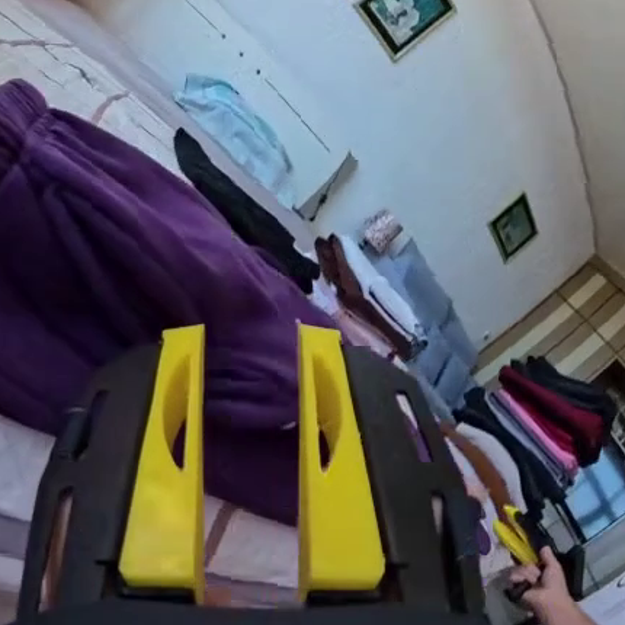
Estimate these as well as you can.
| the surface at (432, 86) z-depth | 2.32 m |
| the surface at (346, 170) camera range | 2.49 m |
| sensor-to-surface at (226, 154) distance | 1.56 m |
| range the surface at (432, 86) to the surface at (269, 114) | 1.07 m |
